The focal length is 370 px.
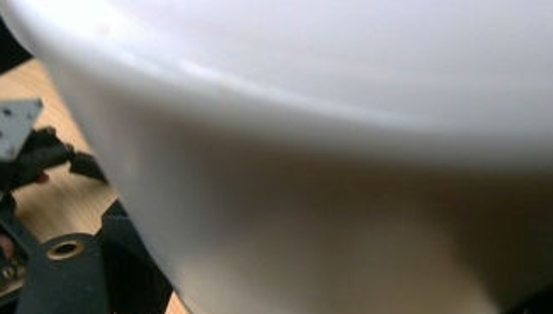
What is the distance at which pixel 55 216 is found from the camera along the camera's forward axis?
0.293 metres

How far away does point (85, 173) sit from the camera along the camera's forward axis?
0.314 m

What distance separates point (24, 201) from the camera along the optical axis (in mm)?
309

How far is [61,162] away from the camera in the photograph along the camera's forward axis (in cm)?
29.0

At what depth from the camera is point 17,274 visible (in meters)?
0.225

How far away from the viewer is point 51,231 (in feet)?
0.929

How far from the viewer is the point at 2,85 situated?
428 millimetres

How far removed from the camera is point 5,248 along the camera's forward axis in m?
0.222
